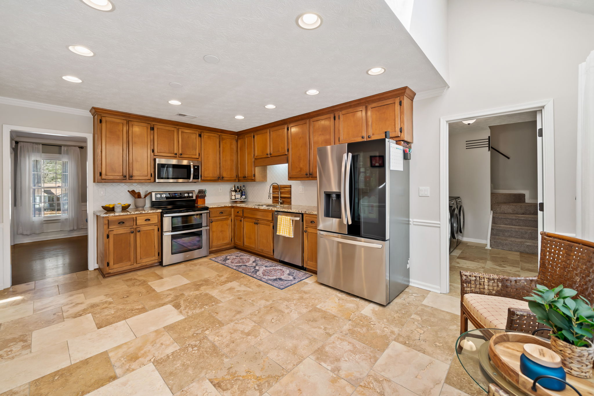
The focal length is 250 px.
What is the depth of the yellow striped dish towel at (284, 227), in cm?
387.7
